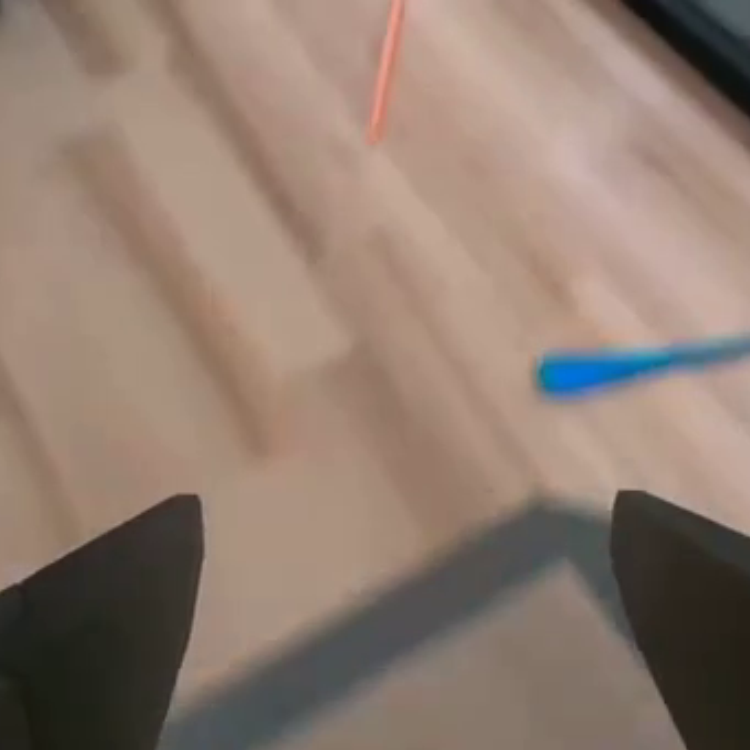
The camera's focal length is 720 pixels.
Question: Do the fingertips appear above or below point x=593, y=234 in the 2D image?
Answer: The fingertips appear below point x=593, y=234 in the 2D image.

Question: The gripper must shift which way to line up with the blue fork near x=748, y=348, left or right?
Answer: Confirmed: right.

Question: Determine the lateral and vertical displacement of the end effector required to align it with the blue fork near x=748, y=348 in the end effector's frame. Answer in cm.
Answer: Move 16.5 cm to the right and 3.2 cm down.

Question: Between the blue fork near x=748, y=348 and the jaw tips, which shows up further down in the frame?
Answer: The jaw tips are further down in the frame.

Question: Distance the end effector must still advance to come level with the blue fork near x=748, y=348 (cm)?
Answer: That'd be 20.3 cm.

